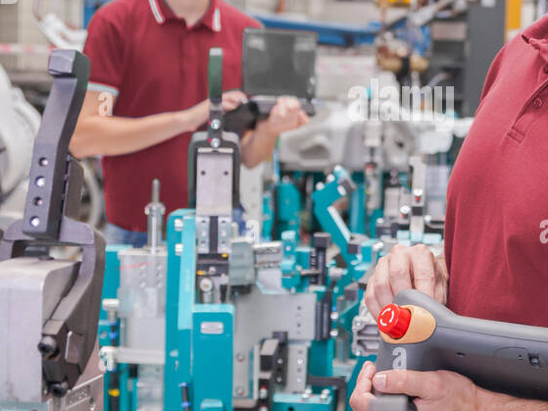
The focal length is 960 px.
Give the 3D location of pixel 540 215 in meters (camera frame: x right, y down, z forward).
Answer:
(0.34, 0.01, 1.20)

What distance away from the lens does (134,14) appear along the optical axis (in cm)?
315

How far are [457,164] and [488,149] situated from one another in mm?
111

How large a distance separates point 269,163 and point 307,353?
244 centimetres

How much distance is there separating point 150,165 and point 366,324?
113 cm

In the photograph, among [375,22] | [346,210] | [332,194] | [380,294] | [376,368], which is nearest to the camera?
[376,368]

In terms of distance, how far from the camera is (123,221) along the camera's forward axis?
3206mm

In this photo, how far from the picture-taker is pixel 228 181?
2.39 meters

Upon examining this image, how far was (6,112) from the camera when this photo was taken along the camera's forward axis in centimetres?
454

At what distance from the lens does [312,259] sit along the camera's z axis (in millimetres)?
2936

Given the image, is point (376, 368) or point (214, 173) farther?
point (214, 173)

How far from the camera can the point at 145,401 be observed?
9.65 ft

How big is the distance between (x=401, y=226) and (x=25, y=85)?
20.4 feet

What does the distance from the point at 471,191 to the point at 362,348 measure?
103 cm

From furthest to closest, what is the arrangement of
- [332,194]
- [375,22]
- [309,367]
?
[375,22] > [332,194] > [309,367]

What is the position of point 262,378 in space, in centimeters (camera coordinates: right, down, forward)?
(-3, 44, 250)

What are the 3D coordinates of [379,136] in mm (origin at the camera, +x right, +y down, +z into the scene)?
(578, -374, 5187)

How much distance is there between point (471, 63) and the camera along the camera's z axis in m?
7.21

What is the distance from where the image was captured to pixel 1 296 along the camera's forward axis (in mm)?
1236

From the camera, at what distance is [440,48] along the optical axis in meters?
7.38

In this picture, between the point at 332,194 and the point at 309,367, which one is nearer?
the point at 309,367

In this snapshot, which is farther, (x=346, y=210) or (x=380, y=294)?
(x=346, y=210)

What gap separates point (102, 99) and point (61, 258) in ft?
5.60
